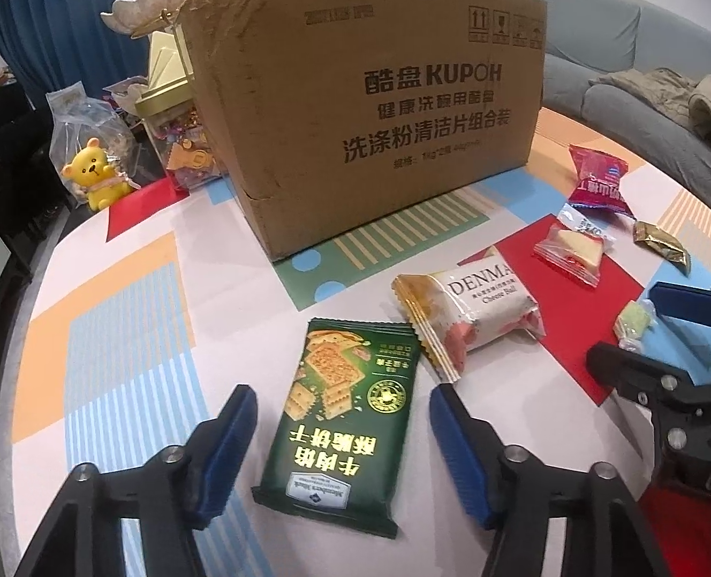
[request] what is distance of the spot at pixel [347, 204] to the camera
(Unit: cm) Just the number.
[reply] 18.2
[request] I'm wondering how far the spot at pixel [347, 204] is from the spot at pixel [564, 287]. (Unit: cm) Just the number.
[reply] 13.0
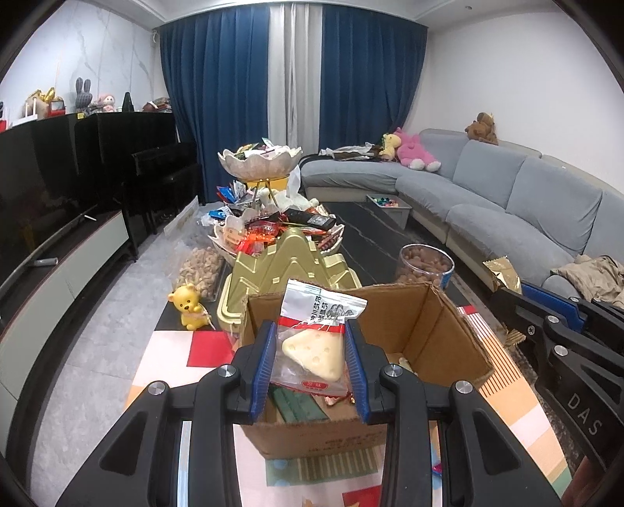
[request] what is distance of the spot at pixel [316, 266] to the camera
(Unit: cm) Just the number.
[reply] 30.2
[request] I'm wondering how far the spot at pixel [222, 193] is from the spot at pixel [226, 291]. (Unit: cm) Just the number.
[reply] 59.8
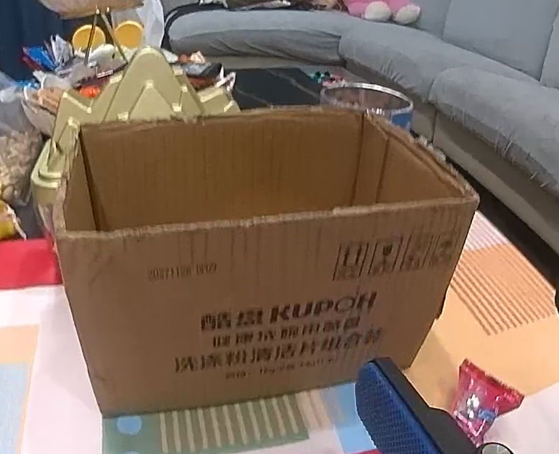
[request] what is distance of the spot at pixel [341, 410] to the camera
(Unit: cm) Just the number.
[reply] 29.2
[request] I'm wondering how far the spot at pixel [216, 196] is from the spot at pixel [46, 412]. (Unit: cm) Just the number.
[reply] 21.1
